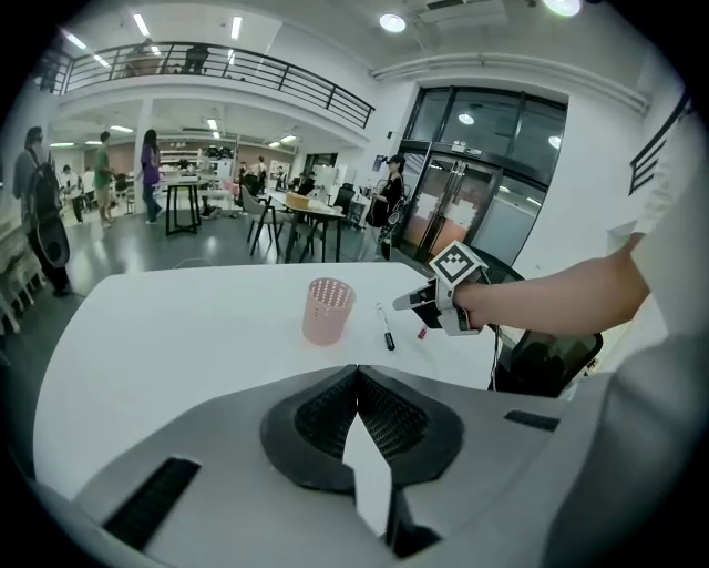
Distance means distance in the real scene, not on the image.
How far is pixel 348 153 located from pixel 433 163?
2897 millimetres

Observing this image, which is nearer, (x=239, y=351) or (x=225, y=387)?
(x=225, y=387)

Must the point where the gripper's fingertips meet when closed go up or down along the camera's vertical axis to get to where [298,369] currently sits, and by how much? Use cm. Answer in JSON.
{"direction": "down", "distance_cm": 8.9}

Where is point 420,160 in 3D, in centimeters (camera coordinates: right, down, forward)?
(158.5, -303.2, 343.6)

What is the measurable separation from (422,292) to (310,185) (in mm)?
3847

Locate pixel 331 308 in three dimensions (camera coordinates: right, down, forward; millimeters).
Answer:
(-38, 40, 255)

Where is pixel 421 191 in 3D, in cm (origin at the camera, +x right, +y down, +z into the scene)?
(155.7, -218.8, 354.9)

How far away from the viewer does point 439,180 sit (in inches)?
125.76

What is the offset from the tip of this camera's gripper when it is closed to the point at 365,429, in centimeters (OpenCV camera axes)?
(0.5, 15.7, 8.4)

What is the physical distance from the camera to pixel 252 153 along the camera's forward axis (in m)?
4.314

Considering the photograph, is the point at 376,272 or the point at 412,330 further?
the point at 376,272

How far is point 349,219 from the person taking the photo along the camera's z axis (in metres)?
4.607

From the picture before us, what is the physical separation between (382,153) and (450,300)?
5026 mm

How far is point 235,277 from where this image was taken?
0.381 m

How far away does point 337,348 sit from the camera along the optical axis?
1.015ft

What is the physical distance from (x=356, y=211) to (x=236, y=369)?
4.845 metres

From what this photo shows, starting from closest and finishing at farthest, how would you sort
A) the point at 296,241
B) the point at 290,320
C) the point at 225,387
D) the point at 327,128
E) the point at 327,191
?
the point at 225,387 → the point at 290,320 → the point at 296,241 → the point at 327,128 → the point at 327,191

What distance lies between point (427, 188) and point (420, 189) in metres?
0.175

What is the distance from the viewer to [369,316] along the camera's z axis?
16.74 inches

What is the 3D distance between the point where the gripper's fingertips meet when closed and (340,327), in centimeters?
18.8

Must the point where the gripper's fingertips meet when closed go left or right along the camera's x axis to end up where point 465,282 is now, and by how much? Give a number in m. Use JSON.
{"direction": "right", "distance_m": 0.187}

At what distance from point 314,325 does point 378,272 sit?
17.85 inches

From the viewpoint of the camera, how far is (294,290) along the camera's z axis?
0.420 metres

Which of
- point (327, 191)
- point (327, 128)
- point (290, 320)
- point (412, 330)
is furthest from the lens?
point (327, 191)

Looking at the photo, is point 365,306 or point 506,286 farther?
point 365,306

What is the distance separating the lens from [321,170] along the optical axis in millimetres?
4776

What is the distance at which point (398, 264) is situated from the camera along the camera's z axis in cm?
84.8
